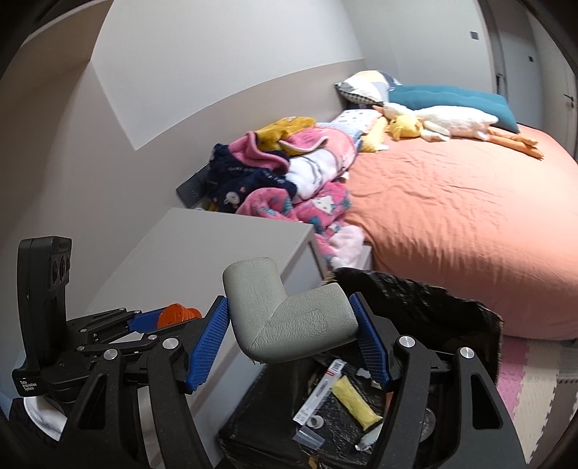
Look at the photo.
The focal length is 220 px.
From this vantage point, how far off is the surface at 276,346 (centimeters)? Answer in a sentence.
In this image, the depth of the surface at 276,346 is roughly 9.4 centimeters.
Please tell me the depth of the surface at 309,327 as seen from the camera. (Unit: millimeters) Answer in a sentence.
The surface at 309,327 sits 97 millimeters from the camera.
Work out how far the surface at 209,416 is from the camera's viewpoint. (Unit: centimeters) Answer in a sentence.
Measured from the camera, the surface at 209,416 is 21.3 centimeters away.
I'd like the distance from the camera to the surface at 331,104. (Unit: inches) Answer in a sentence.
The estimated depth of the surface at 331,104 from the camera is 51.2 inches.
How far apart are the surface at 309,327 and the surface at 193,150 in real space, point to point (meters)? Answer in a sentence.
A string stretched from the surface at 309,327 to the surface at 193,150 would measure 0.714 meters.
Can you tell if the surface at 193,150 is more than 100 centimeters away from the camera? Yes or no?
no
